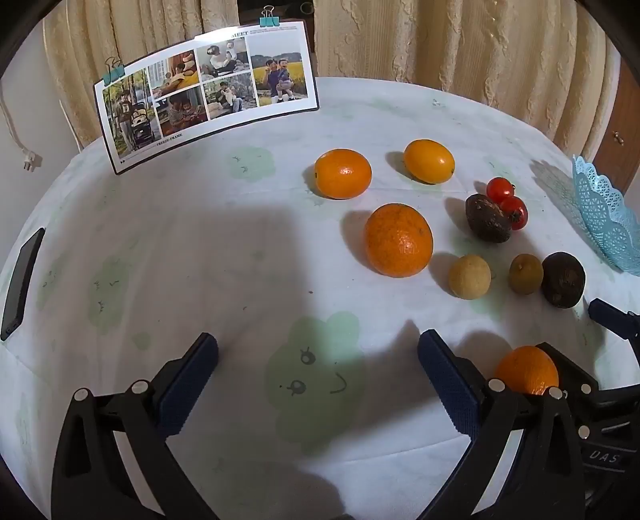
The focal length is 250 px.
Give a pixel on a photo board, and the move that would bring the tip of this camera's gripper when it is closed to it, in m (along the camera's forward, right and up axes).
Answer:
[208, 92], offset (0.098, -0.135, 0.248)

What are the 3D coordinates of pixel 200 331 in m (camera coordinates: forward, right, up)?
(0.116, -0.062, -0.035)

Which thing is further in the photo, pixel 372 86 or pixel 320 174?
pixel 372 86

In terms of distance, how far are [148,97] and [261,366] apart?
32.6cm

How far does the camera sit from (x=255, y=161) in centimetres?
21.2

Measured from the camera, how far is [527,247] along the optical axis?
0.478 feet

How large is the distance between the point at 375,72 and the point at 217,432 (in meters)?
0.702

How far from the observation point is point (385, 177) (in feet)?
0.627

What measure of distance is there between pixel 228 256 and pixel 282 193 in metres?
0.066

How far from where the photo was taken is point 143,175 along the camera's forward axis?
219mm

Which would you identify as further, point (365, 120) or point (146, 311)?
point (365, 120)

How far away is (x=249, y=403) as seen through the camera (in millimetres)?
96

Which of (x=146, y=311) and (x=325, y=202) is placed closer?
(x=146, y=311)

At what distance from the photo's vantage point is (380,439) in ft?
0.278

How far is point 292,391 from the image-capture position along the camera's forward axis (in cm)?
10.0

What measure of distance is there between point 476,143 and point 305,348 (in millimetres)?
328

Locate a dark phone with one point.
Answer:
(22,284)

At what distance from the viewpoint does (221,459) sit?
0.257ft

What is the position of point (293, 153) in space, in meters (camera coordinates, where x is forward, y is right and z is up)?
(0.216, -0.023, 0.104)

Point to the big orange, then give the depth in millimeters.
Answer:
[399, 240], 113 millimeters
